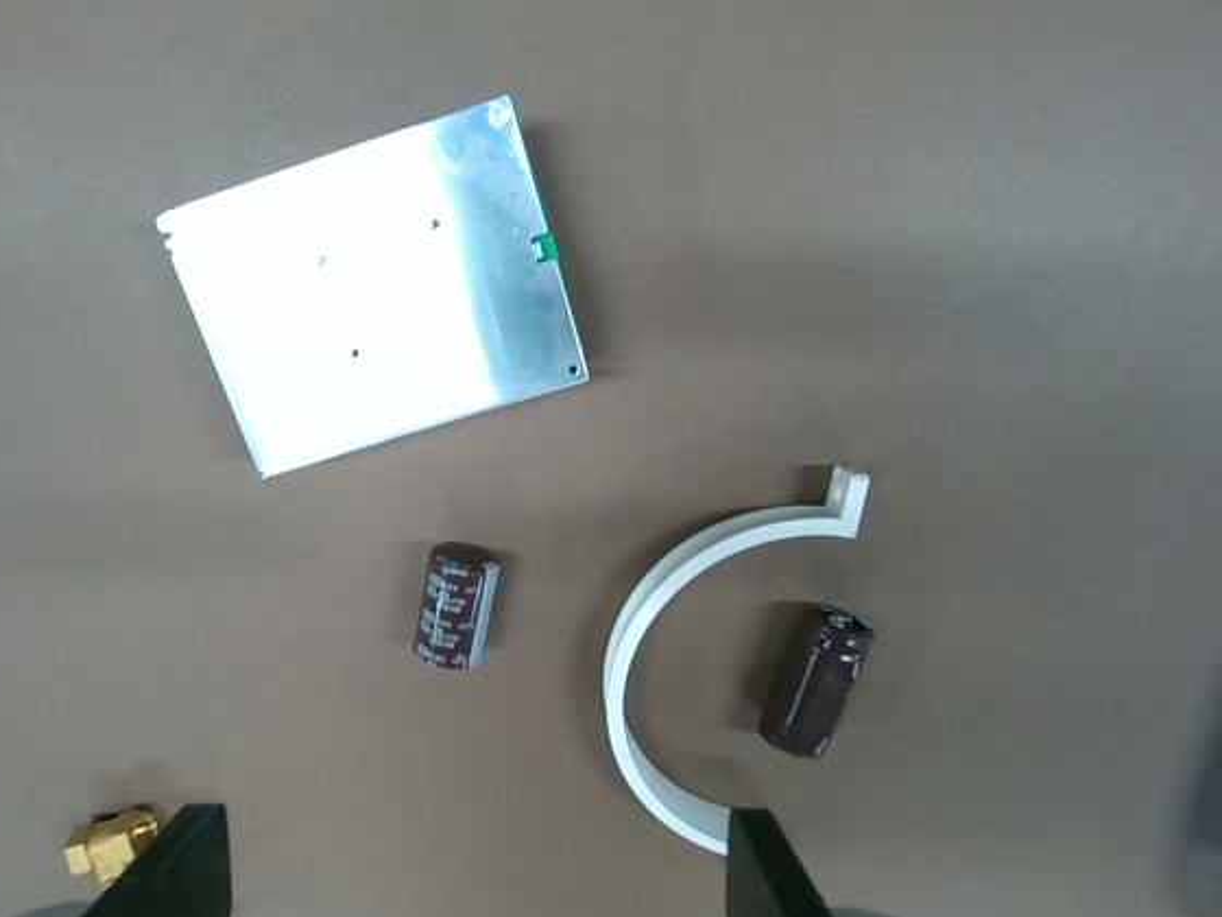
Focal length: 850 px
Q: Thinking about the actual objects, which is larger, the silver plate located at (376, 289) or the small dark capacitor located at (463, 573)?
A: silver plate
Q: To place the silver plate located at (376, 289) at the white curved bracket, which direction across the image would it travel, left or right?
A: right
Q: If the robot picked up the small dark capacitor located at (463, 573), would it need to carry it left or right to reach the white curved bracket?
A: right
Q: Based on the photo, is the dark brown electrolytic capacitor located at (817, 675) narrow enough to grip with fingers that open to 1.8 centimetres? Yes or no?
A: no
Q: Pretend the robot grabs the silver plate located at (376, 289) and brings it to the dark brown electrolytic capacitor located at (817, 675). Does the gripper carry it left or right in the frame?
A: right
